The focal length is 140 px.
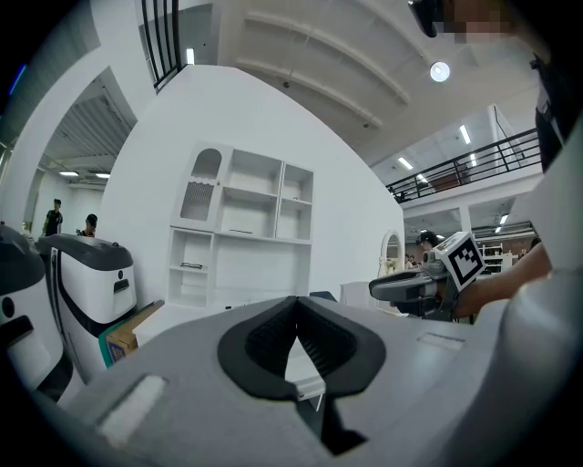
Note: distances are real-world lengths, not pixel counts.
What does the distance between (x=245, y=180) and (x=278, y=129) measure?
0.753 meters

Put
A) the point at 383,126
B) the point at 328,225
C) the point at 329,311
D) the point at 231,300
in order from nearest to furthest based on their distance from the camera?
the point at 329,311, the point at 231,300, the point at 328,225, the point at 383,126

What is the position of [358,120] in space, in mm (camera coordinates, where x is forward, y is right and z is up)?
(4061, 2421, 4115)

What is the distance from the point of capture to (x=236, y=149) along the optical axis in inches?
35.77

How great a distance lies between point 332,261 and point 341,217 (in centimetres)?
50.4

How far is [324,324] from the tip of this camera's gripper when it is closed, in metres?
0.041

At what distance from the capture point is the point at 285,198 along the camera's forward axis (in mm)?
1018

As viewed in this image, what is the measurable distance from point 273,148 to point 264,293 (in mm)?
1397

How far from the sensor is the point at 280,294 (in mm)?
1149

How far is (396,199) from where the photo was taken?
434.7 centimetres

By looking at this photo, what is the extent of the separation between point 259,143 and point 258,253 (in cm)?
107.1

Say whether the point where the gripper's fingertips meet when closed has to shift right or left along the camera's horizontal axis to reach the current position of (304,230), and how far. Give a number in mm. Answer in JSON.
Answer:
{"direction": "right", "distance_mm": 85}

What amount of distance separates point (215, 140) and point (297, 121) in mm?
1012

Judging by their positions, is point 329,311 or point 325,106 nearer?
point 329,311

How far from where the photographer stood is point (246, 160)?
1059 millimetres

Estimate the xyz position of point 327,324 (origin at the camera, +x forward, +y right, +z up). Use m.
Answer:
(0.069, 0.019, -0.054)

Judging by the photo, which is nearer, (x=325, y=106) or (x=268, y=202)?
(x=268, y=202)

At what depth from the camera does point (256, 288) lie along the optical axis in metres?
1.093

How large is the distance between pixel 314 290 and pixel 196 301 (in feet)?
3.380

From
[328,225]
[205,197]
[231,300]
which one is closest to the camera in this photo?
[205,197]

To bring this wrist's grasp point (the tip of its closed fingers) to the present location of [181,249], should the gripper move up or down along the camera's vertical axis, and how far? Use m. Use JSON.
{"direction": "down", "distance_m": 0.087}

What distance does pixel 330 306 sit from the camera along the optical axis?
0.087 metres

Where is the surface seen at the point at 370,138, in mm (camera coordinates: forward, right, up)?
(4283, 2926, 3540)

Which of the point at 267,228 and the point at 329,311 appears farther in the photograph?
the point at 267,228

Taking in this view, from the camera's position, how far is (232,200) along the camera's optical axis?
109.8 centimetres

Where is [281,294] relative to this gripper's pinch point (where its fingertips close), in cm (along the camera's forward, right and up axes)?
(104.0, -12.1, -51.1)

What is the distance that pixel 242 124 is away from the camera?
1179 mm
